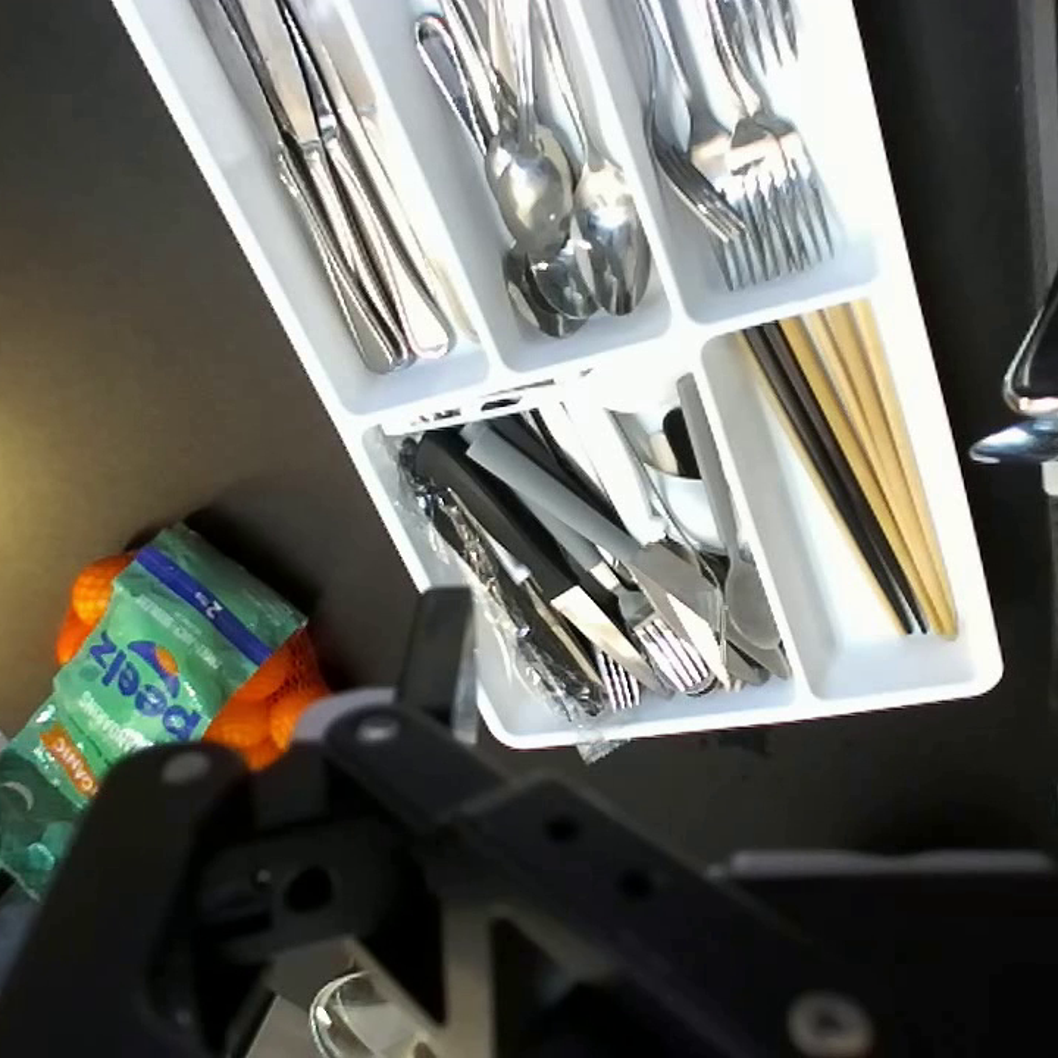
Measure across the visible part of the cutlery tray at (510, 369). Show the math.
True size ≈ 28.7 cm
Edges: (322, 399), (908, 263)
Apparent size = √((908 - 322)² + (399 - 263)²) = 602 px
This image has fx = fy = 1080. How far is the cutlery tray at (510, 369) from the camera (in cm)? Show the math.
Distance from the camera = focal length × true size / apparent size = 1080 × 28.7 / 602 = 51.5 cm
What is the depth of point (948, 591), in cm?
54.9
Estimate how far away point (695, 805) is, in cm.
69.9
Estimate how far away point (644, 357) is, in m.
0.514
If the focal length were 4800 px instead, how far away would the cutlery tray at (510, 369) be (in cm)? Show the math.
Distance from the camera = focal length × true size / apparent size = 4800 × 28.7 / 602 = 228.8 cm
